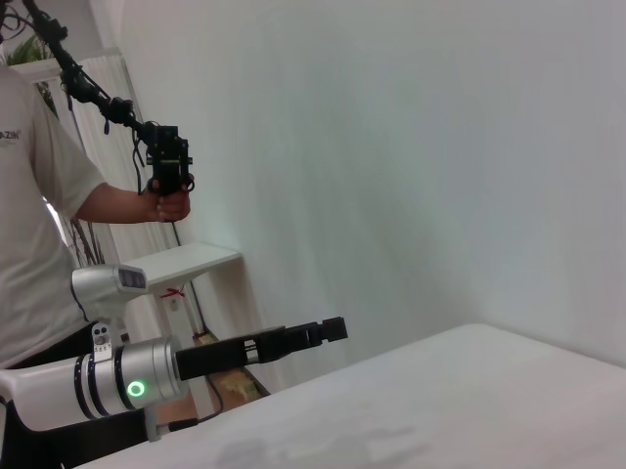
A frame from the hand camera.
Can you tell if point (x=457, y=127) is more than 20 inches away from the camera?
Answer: yep
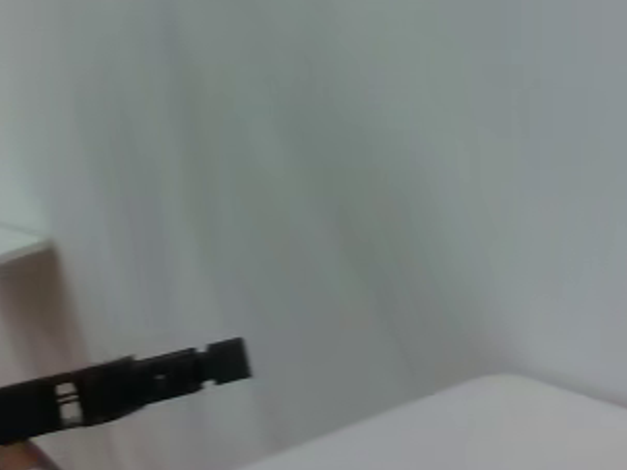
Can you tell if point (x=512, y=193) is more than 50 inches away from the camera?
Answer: nope
